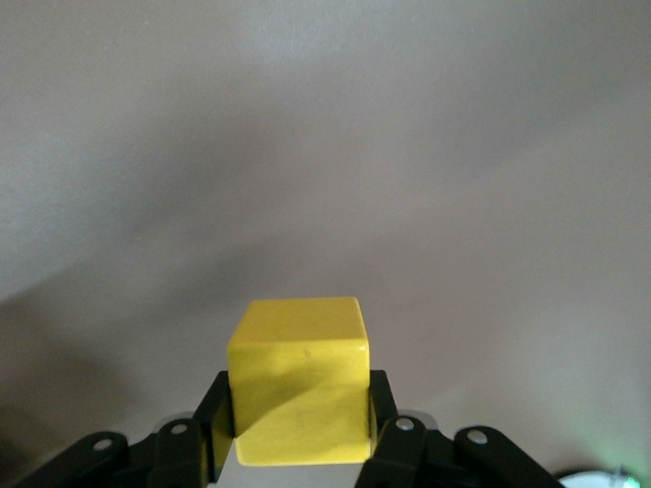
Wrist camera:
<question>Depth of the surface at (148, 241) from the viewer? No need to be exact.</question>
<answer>About 339 millimeters.</answer>
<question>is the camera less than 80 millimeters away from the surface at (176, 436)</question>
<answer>No.</answer>
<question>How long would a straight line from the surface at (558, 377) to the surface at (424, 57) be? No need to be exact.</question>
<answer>About 399 millimeters.</answer>
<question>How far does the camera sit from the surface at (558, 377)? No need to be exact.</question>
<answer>About 465 millimeters.</answer>
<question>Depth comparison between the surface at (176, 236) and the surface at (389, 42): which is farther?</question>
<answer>The surface at (176, 236).</answer>
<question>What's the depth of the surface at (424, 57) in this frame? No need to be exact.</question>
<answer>About 299 millimeters.</answer>
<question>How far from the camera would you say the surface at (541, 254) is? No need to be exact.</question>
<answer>About 387 millimeters.</answer>
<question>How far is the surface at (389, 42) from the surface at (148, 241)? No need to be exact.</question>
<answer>About 254 millimeters.</answer>
